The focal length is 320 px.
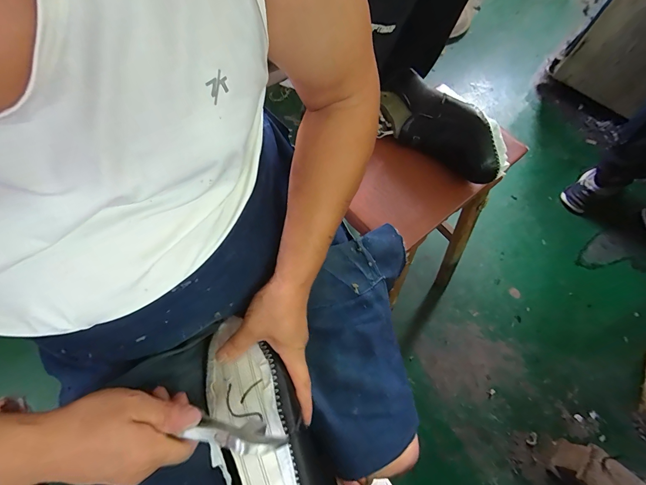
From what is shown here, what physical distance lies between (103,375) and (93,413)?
0.11 m

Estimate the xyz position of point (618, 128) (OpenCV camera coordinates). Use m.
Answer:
(1.122, -0.431, 1.242)

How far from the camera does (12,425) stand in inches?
9.58

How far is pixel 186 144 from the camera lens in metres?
0.21

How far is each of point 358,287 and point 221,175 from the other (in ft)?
0.81

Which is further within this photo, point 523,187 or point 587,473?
point 523,187

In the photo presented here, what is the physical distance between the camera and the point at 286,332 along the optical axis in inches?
13.82

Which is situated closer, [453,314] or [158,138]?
[158,138]

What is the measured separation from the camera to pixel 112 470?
0.26 m

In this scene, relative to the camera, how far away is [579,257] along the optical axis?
1119 mm

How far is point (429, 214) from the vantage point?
0.55 meters

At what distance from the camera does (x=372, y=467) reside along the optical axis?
39.7cm

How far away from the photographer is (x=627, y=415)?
3.012 ft

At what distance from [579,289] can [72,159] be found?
53.32 inches

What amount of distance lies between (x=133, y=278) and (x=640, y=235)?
1554mm

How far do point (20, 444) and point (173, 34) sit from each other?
0.31m

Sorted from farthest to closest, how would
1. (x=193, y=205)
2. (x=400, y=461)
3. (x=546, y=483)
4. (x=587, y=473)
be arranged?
(x=546, y=483) > (x=587, y=473) > (x=400, y=461) > (x=193, y=205)

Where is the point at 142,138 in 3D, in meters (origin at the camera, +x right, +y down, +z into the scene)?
(-0.108, -0.062, 0.193)

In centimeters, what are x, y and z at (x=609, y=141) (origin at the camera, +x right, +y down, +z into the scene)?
(113.1, -39.7, 129.3)

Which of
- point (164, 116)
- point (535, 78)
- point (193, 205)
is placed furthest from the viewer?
point (535, 78)

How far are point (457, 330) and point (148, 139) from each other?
1.00m

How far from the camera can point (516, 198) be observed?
3.961 feet

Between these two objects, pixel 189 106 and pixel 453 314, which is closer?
pixel 189 106
